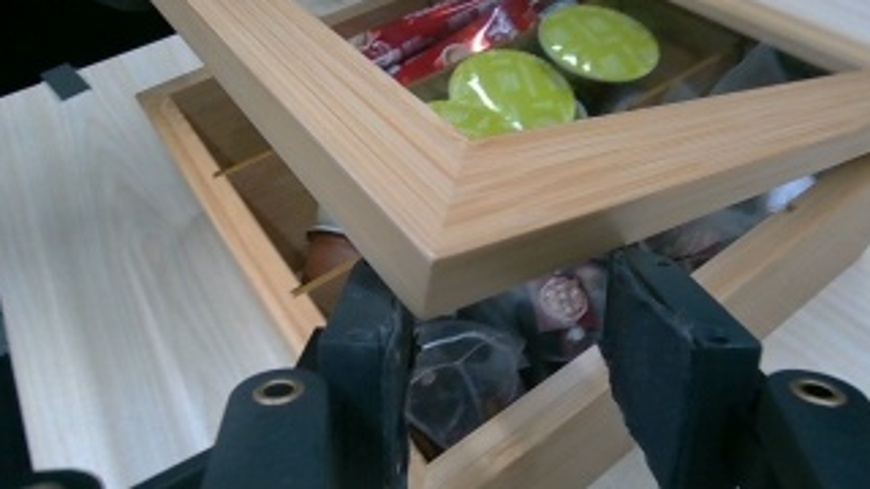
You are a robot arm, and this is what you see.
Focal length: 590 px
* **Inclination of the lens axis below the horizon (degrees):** 48
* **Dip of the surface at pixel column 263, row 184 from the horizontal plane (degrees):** 87
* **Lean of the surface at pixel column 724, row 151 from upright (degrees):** 73
